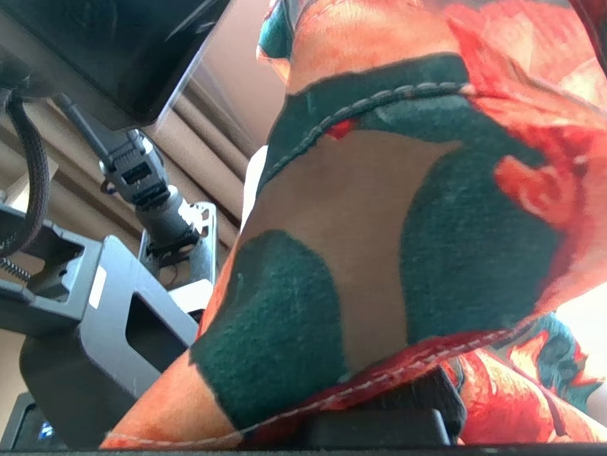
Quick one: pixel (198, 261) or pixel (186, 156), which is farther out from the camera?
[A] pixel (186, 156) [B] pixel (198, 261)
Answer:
A
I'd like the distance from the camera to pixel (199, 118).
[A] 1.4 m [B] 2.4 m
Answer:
A
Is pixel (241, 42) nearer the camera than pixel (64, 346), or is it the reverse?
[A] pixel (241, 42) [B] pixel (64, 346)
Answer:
B
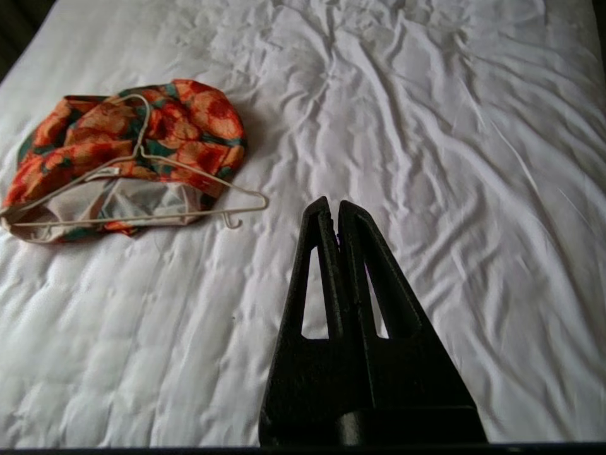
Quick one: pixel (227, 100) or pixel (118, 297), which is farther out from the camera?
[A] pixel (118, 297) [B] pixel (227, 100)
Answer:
B
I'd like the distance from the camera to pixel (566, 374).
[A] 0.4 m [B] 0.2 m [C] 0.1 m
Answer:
A
